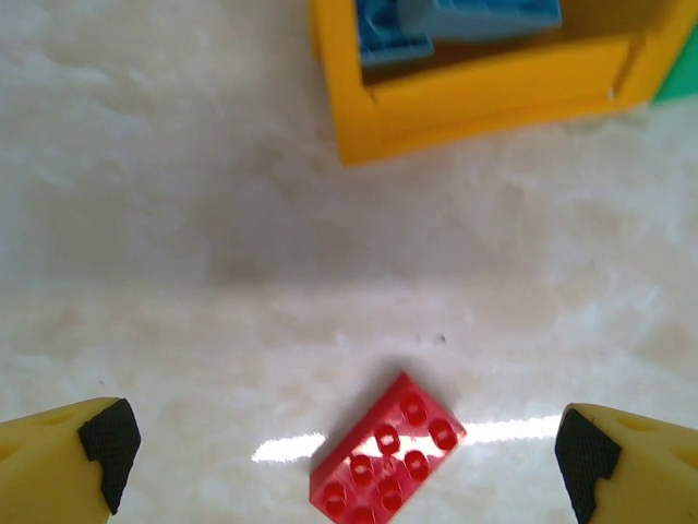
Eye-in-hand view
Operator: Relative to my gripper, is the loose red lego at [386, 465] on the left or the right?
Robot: right
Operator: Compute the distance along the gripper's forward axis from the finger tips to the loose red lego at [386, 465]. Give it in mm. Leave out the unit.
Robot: 51
